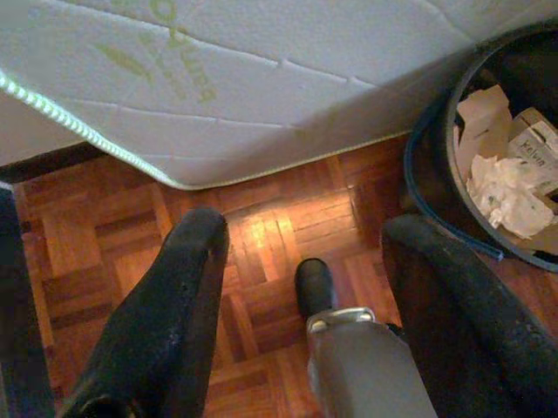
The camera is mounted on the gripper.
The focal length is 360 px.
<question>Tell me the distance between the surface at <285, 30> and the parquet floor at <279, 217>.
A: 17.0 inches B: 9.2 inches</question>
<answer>A</answer>
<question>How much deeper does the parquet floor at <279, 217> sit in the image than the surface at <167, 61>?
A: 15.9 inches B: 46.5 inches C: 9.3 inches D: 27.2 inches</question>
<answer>A</answer>
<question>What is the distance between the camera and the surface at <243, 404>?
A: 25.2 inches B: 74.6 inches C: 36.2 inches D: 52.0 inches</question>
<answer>A</answer>
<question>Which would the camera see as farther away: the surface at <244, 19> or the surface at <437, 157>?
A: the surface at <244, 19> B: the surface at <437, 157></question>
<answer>B</answer>
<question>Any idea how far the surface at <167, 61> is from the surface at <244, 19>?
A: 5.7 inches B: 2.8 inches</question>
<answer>B</answer>
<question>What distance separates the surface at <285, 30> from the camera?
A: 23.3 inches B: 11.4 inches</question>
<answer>B</answer>
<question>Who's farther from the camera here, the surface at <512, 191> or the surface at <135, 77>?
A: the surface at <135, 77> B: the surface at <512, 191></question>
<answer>B</answer>
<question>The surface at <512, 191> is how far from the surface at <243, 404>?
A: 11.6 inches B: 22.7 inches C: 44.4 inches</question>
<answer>B</answer>
